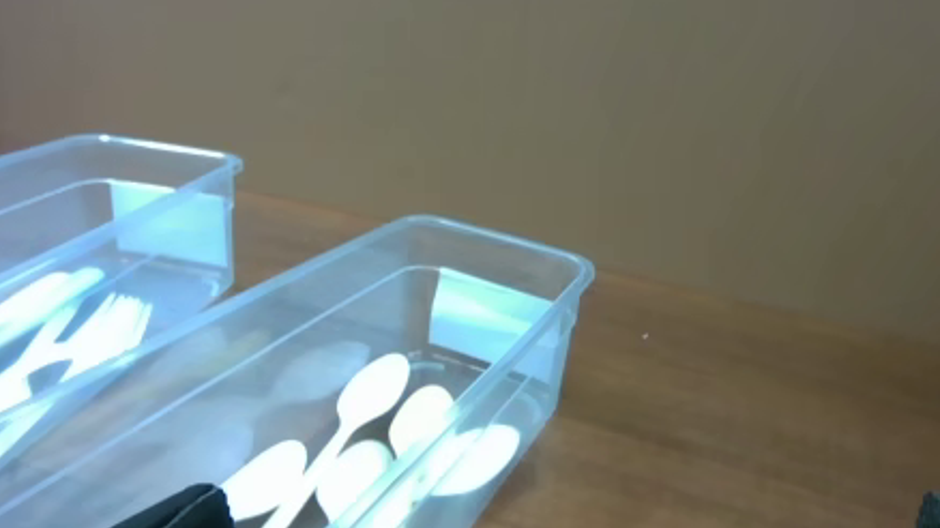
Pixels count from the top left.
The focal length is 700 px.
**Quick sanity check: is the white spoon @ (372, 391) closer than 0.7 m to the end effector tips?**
Yes.

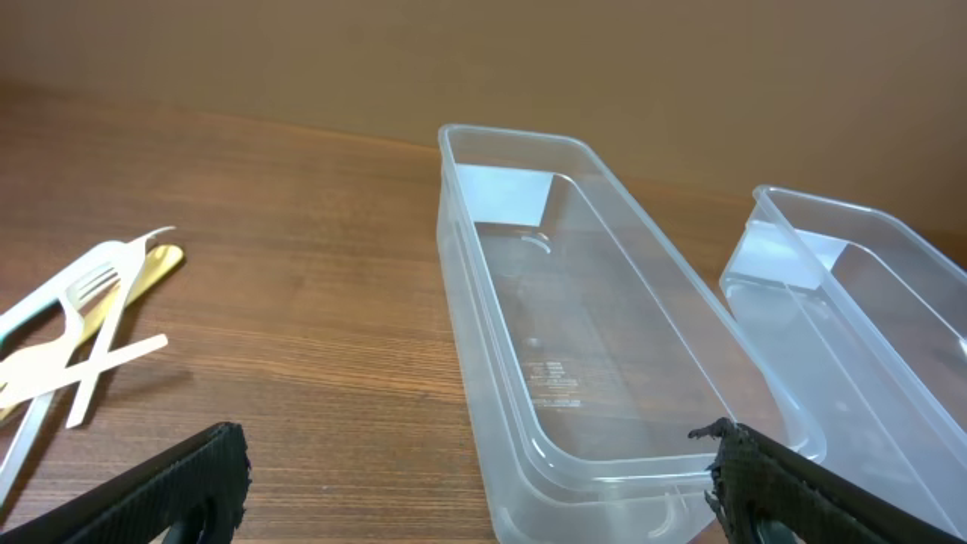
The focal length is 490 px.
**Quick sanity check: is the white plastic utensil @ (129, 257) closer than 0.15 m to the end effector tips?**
No.

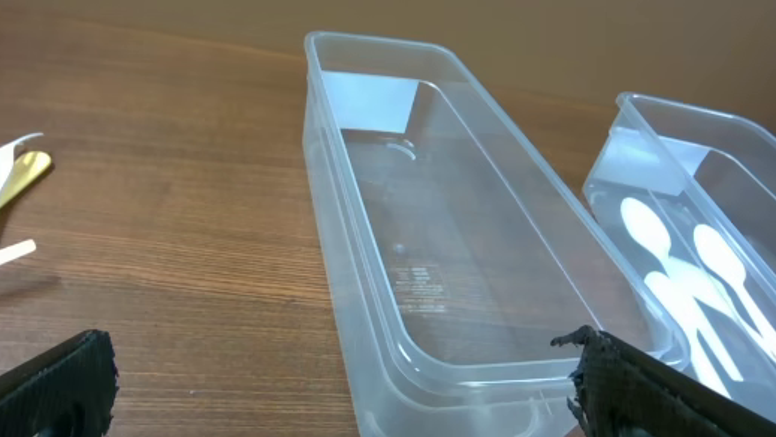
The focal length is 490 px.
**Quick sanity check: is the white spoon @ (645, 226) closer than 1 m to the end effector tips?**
Yes.

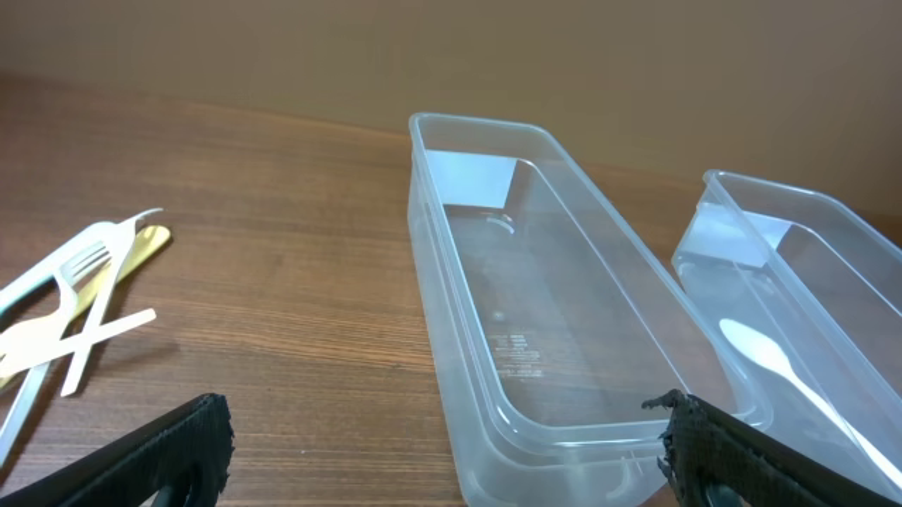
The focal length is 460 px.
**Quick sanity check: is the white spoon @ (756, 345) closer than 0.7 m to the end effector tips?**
Yes.

